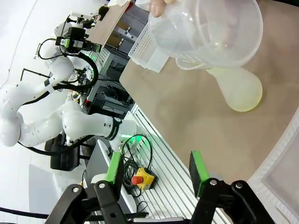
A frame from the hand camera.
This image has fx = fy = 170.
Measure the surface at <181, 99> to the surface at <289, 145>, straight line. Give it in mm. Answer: 360
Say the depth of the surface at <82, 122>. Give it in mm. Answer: 707
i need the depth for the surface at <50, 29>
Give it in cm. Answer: 285.4
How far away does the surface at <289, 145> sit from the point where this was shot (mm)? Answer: 271
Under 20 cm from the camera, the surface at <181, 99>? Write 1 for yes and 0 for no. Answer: 0
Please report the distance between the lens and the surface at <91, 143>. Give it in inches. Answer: 110.2
